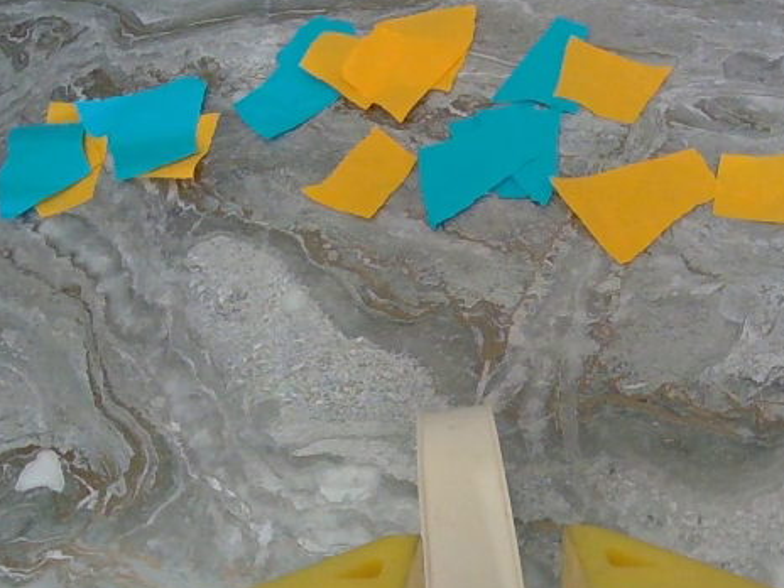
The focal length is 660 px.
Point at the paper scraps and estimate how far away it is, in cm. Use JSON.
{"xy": [485, 144], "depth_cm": 34.4}
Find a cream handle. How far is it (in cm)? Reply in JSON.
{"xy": [470, 533], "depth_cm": 15.0}
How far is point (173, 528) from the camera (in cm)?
26.4
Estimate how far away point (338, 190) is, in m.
0.337
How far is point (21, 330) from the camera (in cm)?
31.2
